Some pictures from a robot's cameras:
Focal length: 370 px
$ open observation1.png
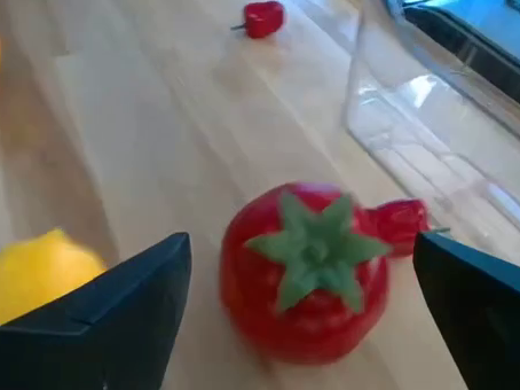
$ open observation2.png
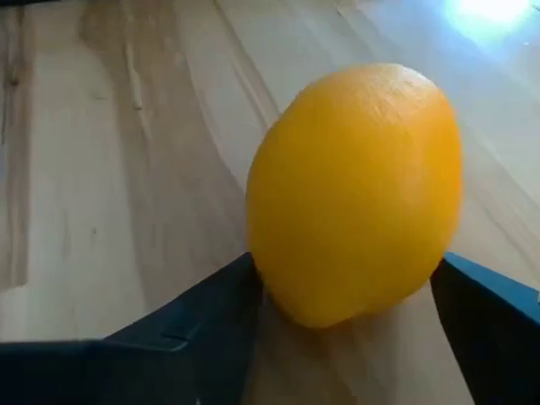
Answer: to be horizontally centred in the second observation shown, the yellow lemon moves left.
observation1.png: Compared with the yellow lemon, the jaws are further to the right in the image.
